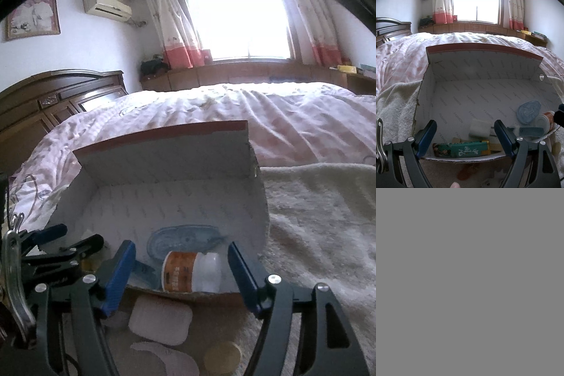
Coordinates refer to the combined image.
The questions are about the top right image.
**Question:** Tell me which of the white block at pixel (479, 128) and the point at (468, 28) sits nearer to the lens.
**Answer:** Closer: the white block at pixel (479, 128)

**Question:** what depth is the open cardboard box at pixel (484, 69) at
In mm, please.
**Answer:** I'd estimate 186 millimeters.

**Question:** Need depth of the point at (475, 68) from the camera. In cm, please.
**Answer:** Its depth is about 18.1 centimeters.

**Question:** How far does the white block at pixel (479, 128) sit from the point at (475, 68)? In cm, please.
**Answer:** Roughly 12.2 centimeters in a straight line.

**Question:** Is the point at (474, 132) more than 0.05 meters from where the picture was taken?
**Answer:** yes

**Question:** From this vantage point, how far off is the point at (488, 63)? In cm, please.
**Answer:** It's about 17.4 centimeters away.

